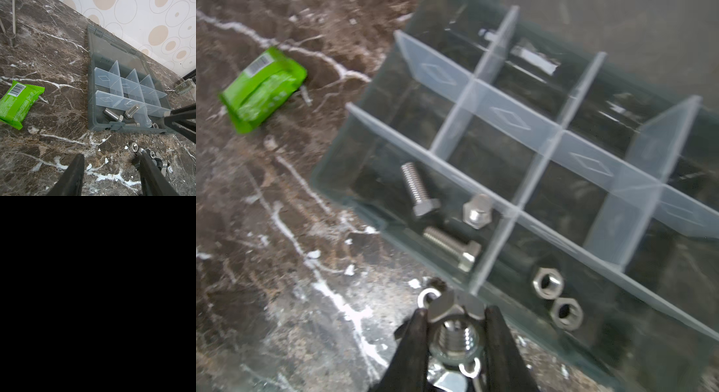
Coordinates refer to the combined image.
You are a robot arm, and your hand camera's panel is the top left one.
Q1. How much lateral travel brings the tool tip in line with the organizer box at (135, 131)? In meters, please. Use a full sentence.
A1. Seen from the wrist camera, the organizer box at (135, 131) is offset from the fingertips by 0.064 meters right.

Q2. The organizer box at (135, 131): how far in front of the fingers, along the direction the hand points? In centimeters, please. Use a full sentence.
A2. The fingertips would draw level with the organizer box at (135, 131) after a forward move of 15.2 centimeters.

